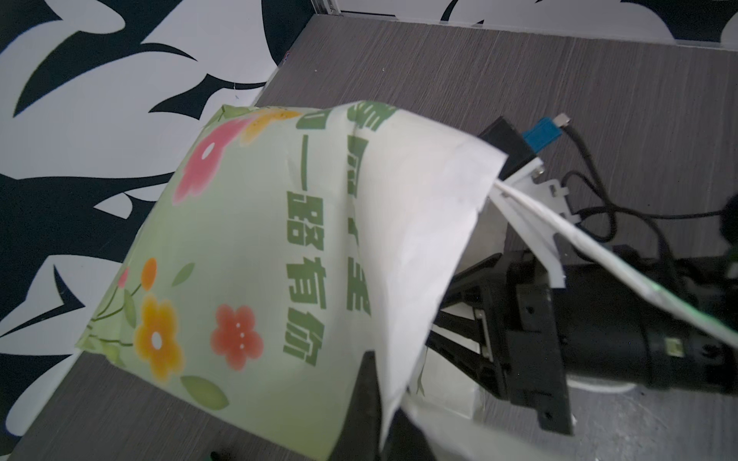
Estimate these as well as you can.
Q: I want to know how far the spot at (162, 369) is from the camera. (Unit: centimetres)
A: Approx. 14.5 centimetres.
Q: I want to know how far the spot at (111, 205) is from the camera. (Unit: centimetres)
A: Approx. 33.6 centimetres.
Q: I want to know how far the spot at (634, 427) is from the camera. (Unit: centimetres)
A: Approx. 18.5 centimetres.
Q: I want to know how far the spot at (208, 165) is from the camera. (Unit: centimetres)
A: Approx. 16.0 centimetres.
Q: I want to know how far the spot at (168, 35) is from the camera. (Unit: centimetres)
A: Approx. 33.4 centimetres.
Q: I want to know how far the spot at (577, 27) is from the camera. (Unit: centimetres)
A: Approx. 36.5 centimetres.
